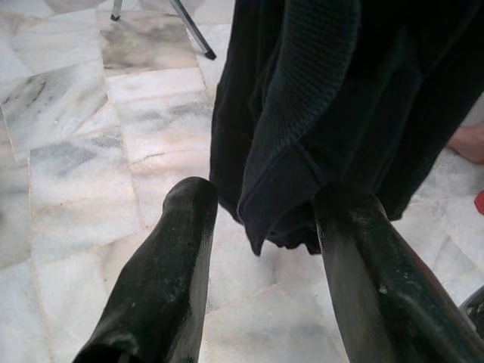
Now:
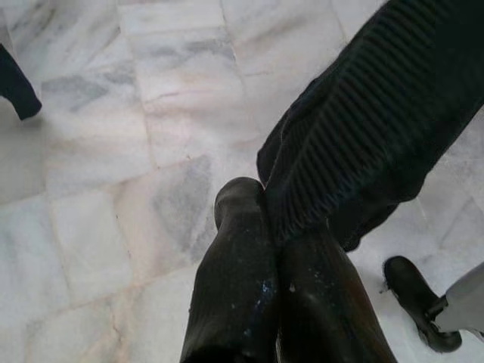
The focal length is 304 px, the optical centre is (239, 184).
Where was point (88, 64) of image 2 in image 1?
[76, 131]
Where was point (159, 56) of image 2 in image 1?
[145, 120]
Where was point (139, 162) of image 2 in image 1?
[127, 222]
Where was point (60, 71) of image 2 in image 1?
[49, 138]
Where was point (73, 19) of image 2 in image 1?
[63, 90]
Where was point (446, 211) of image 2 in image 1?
[427, 250]
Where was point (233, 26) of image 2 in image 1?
[213, 90]
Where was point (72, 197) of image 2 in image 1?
[58, 262]
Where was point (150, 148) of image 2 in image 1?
[137, 208]
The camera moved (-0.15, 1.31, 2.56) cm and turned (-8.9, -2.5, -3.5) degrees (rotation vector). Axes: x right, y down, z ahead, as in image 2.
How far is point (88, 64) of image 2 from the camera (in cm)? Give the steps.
Same point in image 1: (76, 131)
Lens distortion: small
Without the rotation = (76, 131) rotated by (8.9, 2.5, 3.5) degrees = (91, 73)
Disparity in y = 73 - 64 = 9 px, too small to triangulate
Estimated depth: about 80.5 cm
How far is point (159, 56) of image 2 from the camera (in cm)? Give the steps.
Same point in image 1: (145, 120)
Lens distortion: small
Without the rotation = (145, 120) rotated by (8.9, 2.5, 3.5) degrees = (161, 64)
Disparity in y = 64 - 56 = 8 px, too small to triangulate
Estimated depth: about 80.3 cm
